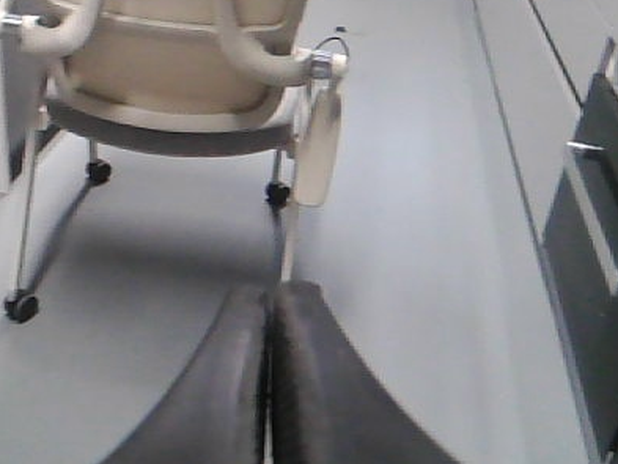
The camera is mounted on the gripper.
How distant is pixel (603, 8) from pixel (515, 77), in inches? 32.0
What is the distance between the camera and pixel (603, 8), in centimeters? 143.5
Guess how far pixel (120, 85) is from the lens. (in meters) 1.176
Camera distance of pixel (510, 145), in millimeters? 2208
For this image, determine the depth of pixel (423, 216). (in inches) 74.4
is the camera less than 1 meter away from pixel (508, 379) nope
